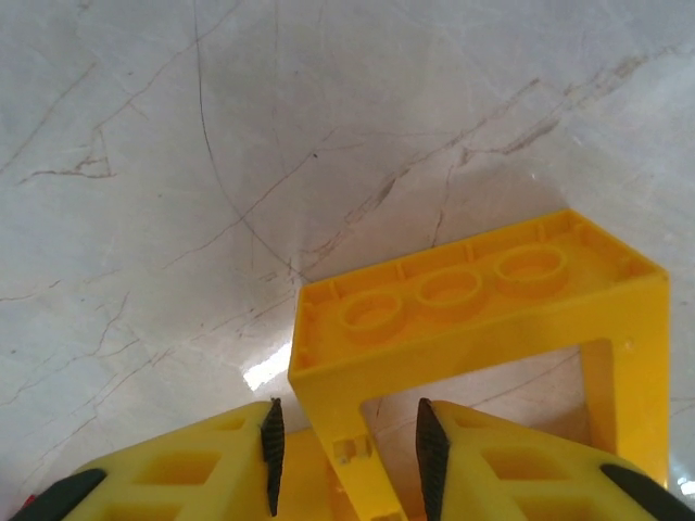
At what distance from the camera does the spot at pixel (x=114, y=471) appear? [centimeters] About 6.2 centimeters
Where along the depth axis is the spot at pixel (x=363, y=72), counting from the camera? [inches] About 3.2 inches
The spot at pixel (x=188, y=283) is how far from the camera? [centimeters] About 10.2 centimeters
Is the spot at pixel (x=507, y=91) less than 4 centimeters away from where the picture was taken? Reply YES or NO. NO
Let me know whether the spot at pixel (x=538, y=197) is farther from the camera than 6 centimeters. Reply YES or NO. YES
